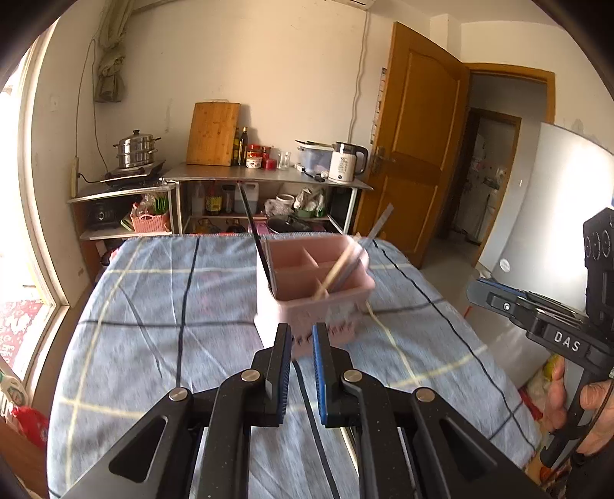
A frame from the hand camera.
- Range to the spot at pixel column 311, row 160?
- 138.8 centimetres
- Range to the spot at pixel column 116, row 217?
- 106.4 centimetres
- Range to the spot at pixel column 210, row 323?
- 34.5 centimetres
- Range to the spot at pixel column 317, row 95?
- 131.8 centimetres
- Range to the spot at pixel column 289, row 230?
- 142.0 centimetres
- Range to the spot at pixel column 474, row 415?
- 24.0 centimetres
